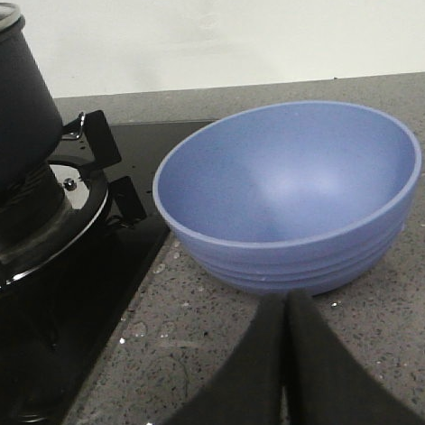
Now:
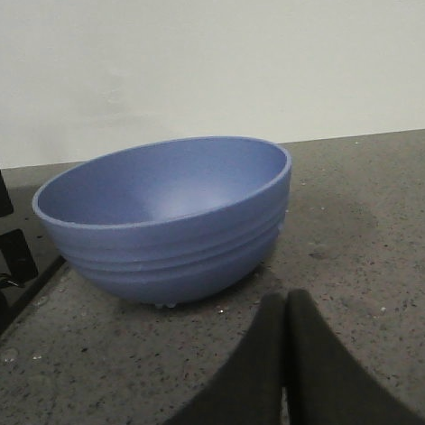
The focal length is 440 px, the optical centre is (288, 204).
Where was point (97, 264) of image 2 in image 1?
[222, 271]
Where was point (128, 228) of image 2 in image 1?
[256, 250]
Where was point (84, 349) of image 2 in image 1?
[206, 333]
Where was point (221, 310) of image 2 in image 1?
[334, 304]
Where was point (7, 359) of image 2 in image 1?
[138, 334]
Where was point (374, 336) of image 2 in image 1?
out of view
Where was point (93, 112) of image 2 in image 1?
[185, 39]
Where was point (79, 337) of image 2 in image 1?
[200, 318]
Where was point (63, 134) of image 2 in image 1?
[156, 62]
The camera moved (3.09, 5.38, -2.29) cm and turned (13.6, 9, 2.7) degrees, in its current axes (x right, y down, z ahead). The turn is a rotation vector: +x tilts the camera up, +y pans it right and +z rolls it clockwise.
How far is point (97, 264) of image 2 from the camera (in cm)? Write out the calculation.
Match in image 1: (222, 271)
Lens distortion: small
Corrected for the turn = (222, 271) rotated by (-13.6, -9, -2.7) degrees = (148, 394)
Shift in y = 394 - 264 = 130 px
Pixels from centre = 394 - 204 = 190 px
Depth = (focal length × move down - pixels from centre × move ahead) / shift = (440 × 5.38 - 190 × (-2.29)) / 130 = (2367.2 - (-435.1)) / 130 = 2802.3 / 130 = 21.6 cm
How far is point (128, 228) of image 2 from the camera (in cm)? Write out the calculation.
Match in image 1: (256, 250)
Lens distortion: small
Corrected for the turn = (256, 250) rotated by (-13.6, -9, -2.7) degrees = (186, 367)
Shift in y = 367 - 228 = 139 px
Pixels from centre = 367 - 204 = 163 px
Depth = (focal length × move down - pixels from centre × move ahead) / shift = (440 × 5.38 - 163 × (-2.29)) / 139 = (2367.2 - (-373.27)) / 139 = 2740.47 / 139 = 19.7 cm
